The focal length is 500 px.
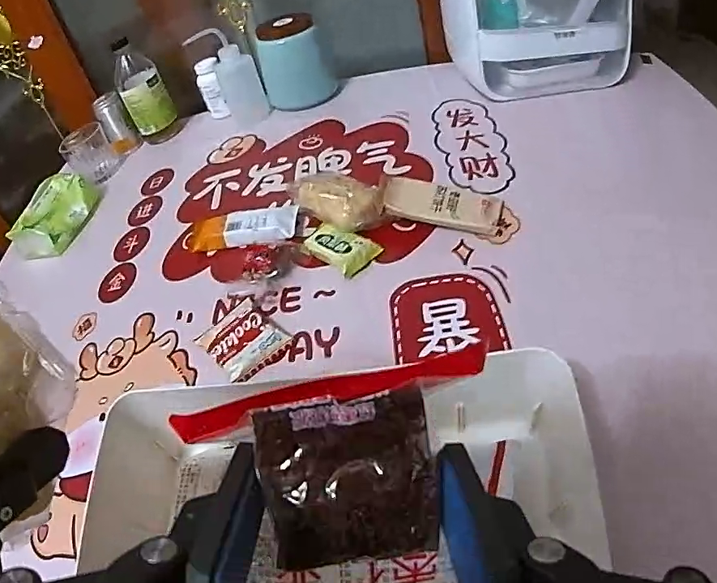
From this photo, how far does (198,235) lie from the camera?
0.537m

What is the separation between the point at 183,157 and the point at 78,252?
212 millimetres

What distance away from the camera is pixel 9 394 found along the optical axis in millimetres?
125

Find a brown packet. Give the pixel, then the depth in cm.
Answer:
(444,206), 47.1 cm

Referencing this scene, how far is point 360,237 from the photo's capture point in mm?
478

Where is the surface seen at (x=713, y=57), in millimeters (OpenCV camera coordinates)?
(2099, -1433, 2137)

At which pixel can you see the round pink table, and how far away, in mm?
(671, 271), 395 mm

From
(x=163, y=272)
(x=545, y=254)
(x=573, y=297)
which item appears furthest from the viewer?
(x=163, y=272)

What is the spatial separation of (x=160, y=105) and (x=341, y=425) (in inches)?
29.79

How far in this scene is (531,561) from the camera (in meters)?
0.070

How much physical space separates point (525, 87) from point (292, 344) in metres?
0.467

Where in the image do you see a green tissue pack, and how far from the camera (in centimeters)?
[55, 214], 62.1 centimeters

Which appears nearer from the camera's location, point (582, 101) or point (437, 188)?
point (437, 188)

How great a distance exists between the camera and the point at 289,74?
66.7 centimetres

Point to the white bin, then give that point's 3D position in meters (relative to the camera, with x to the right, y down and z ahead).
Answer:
(557, 409), at (0.124, 0.071, 0.283)

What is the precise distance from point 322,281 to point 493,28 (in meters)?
0.386

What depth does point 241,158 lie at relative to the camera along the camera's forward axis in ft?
2.155

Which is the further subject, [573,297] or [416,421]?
[573,297]

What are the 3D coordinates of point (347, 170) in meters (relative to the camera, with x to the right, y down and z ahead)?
(-0.013, -0.145, 0.583)

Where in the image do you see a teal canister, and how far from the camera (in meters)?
(294,64), 0.656 meters

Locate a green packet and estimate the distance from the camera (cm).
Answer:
[343, 246], 47.0 cm

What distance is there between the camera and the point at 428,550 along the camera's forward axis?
0.108m

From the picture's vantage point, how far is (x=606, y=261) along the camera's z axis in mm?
419
